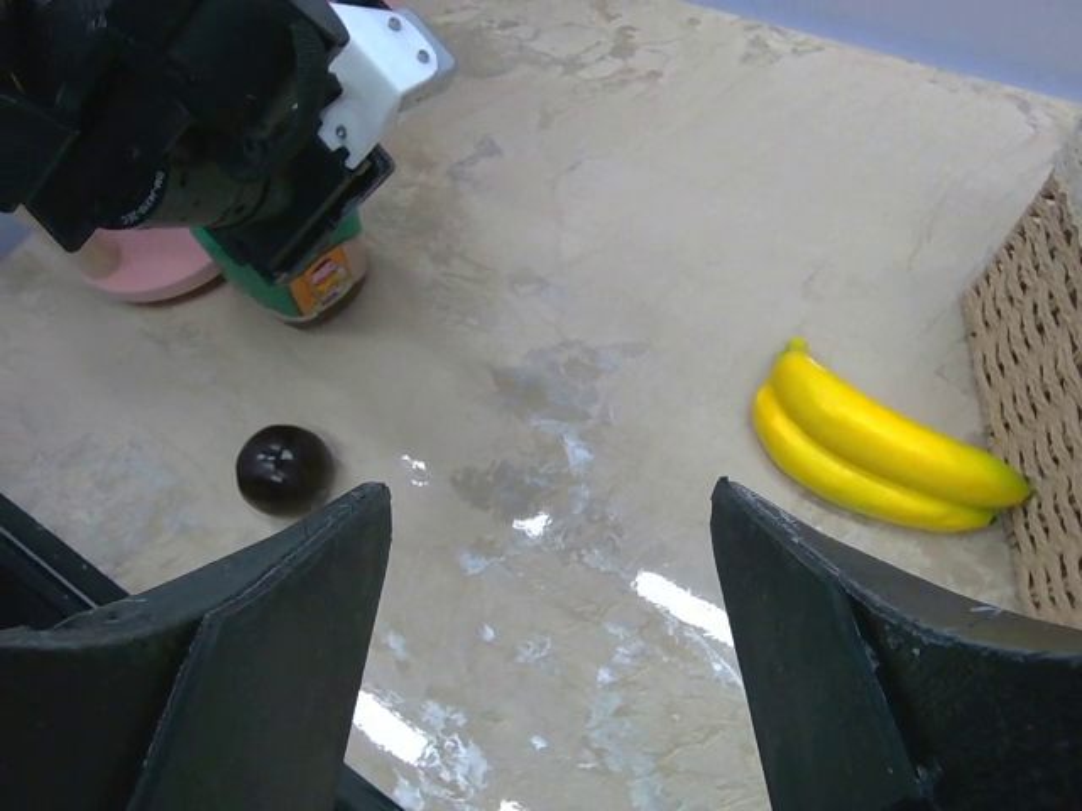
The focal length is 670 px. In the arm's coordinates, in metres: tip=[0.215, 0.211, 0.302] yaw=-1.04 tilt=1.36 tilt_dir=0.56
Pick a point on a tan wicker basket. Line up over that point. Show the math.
Tan wicker basket: at (1023, 304)
Going straight down, the gripper lands at: (615, 664)
Error right in the picture ≈ 0.253 m
Error up in the picture ≈ 0.188 m
Picture right, in the arm's axes = (cos(yaw), sin(yaw)) = (cos(-1.04), sin(-1.04)) = (0.506, -0.862)
Picture up, in the arm's axes = (-sin(yaw), cos(yaw)) = (0.862, 0.506)
Move = error right * picture right + error up * picture up = 0.253 * (0.506, -0.862) + 0.188 * (0.862, 0.506) = (0.290, -0.123) m
Target = tip + move = (0.215, 0.211) + (0.290, -0.123) = (0.505, 0.088) m
Length of the move = sqrt(0.290^2 + (-0.123)^2) = 0.315 m
Lined up already (within 0.02 m)? 0.315 >= 0.02, so no
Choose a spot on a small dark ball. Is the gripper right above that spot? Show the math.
Small dark ball: at (283, 465)
Going straight down, the gripper lands at: (615, 664)
Error right in the picture ≈ -0.206 m
Error up in the picture ≈ 0.117 m
Picture right, in the arm's axes = (cos(yaw), sin(yaw)) = (cos(-1.04), sin(-1.04)) = (0.506, -0.862)
Picture up, in the arm's axes = (-sin(yaw), cos(yaw)) = (0.862, 0.506)
Move = error right * picture right + error up * picture up = -0.206 * (0.506, -0.862) + 0.117 * (0.862, 0.506) = (-0.003, 0.237) m
Target = tip + move = (0.215, 0.211) + (-0.003, 0.237) = (0.212, 0.448) m
Length of the move = sqrt((-0.003)^2 + 0.237^2) = 0.237 m
Lined up (within 0.02 m)? 0.237 >= 0.02, so no
